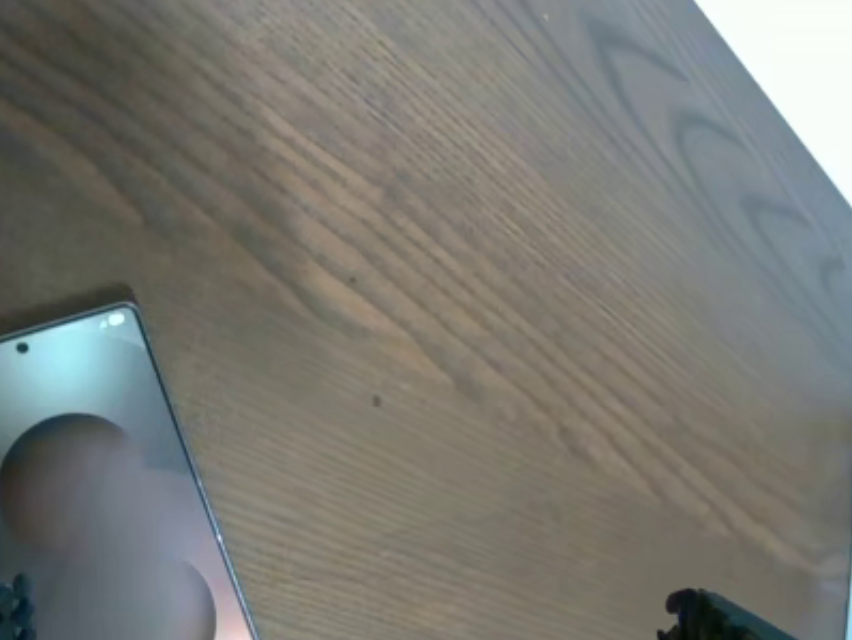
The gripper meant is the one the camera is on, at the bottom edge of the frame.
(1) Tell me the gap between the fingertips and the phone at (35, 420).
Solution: About 15.9 centimetres
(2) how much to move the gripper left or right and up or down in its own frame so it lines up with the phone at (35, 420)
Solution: 10.2 centimetres to the left, 3.3 centimetres down
